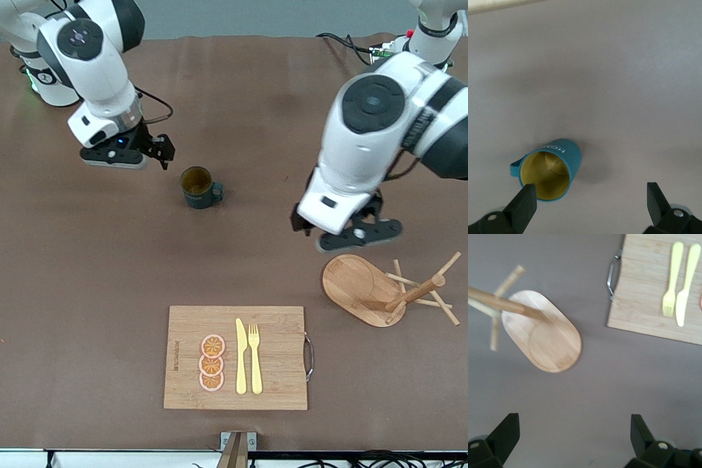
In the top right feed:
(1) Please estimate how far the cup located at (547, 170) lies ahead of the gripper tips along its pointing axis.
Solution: About 19.0 cm.
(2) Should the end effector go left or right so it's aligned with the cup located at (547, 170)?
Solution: Left, that's it.
